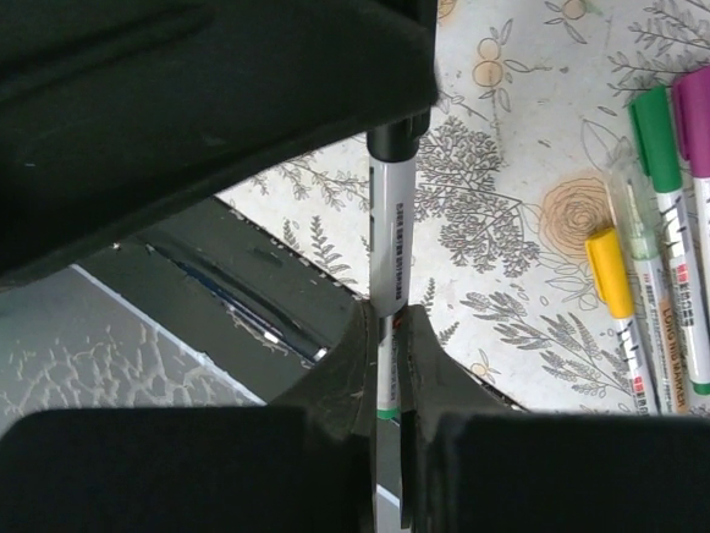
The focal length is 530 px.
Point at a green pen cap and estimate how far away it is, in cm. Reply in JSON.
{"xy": [650, 105], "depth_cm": 20.1}
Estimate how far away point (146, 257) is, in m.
0.35
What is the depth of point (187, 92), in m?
0.07
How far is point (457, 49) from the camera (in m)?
0.23
